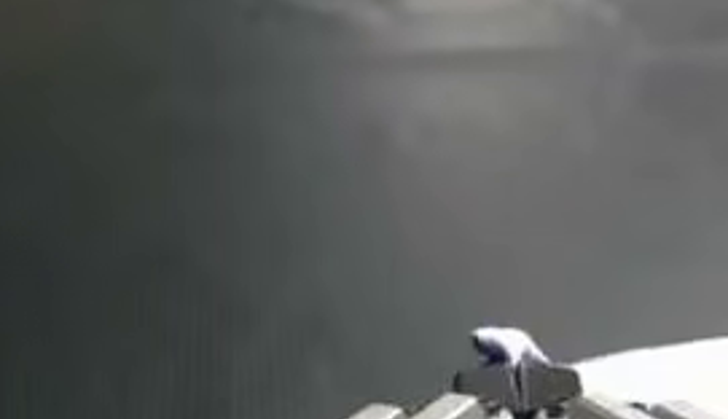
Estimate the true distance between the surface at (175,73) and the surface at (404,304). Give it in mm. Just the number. 151
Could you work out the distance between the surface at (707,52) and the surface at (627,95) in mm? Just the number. 54
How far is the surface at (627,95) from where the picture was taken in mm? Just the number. 346
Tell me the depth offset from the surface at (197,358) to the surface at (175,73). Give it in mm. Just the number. 102
